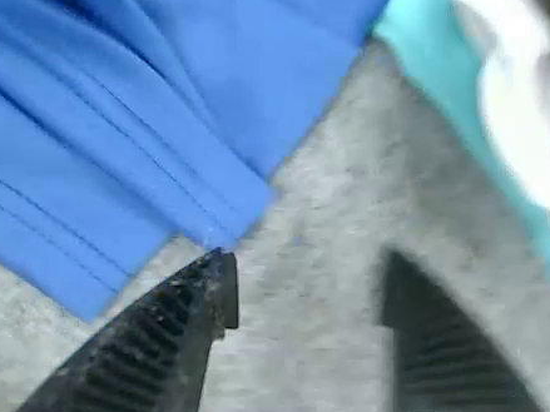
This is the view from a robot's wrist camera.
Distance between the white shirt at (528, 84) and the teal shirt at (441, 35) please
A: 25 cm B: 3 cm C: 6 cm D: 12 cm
B: 3 cm

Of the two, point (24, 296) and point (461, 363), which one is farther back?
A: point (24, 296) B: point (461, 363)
A: point (24, 296)

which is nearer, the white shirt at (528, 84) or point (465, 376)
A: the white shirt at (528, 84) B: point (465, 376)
B: point (465, 376)

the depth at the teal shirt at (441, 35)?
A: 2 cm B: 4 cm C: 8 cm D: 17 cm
D: 17 cm

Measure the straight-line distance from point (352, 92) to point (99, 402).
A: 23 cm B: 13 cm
B: 13 cm

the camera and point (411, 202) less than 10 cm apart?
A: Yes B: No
B: No

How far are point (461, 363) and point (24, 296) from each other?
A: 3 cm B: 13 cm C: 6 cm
B: 13 cm

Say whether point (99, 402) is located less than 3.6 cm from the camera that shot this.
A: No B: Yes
A: No

